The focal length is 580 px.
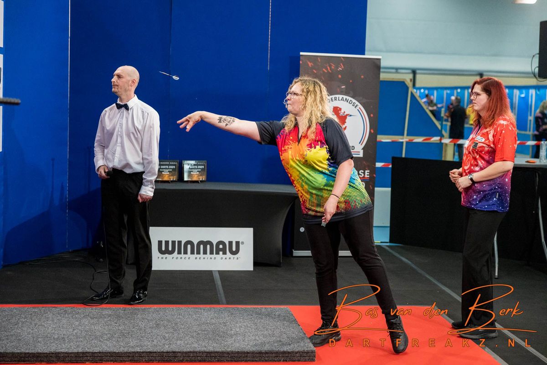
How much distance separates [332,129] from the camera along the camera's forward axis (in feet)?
9.73

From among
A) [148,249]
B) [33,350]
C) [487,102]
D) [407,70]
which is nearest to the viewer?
[33,350]

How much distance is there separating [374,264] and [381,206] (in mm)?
4881

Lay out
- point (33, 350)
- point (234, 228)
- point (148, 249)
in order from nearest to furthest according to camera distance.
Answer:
point (33, 350) → point (148, 249) → point (234, 228)

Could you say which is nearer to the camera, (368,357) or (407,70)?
(368,357)

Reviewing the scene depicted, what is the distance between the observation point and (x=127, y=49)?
5.53m

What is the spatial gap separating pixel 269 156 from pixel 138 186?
2157 mm

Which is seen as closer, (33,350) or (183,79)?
(33,350)

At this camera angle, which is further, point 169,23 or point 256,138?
point 169,23

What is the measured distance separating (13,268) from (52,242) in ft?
1.99

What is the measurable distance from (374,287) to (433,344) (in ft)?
1.68

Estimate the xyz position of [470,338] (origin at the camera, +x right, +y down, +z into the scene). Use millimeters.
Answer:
(1144, 905, 3354)

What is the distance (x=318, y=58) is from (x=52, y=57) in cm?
246

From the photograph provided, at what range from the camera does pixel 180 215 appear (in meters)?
5.05

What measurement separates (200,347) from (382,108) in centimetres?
793

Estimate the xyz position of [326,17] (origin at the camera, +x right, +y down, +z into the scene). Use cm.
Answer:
(53, -165, 576)

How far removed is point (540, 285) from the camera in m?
4.77

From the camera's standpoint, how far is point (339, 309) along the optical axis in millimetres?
3346

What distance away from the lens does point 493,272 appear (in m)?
5.19

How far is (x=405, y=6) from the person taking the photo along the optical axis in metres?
12.4

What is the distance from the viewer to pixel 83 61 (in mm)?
5520

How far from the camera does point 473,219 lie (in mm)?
3369

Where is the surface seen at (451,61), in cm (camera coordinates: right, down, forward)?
(404, -274, 1310)
